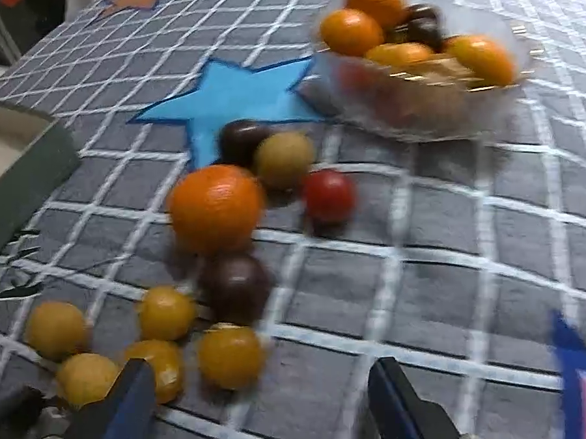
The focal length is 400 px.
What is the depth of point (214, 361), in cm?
13.0
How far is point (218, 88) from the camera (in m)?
0.24
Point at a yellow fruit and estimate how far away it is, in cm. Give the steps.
Position in the image: (232, 357)
Edges: (197, 352), (265, 363)
Span in pixels = sqrt((265 - 197)**2 + (363 - 352)**2) = 69 px
Actual span ~ 2.3 cm
Depth = focal length * actual span / span in pixels = 400 * 2.3 / 69 = 13.3 cm
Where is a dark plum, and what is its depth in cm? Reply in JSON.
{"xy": [235, 290], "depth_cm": 14.0}
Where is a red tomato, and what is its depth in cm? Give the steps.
Position in the image: (329, 196)
Edges: (329, 170), (329, 226)
Span in pixels = 226 - 170 = 56 px
Actual span ~ 2.3 cm
Depth = focal length * actual span / span in pixels = 400 * 2.3 / 56 = 16.4 cm
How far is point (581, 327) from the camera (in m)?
0.12
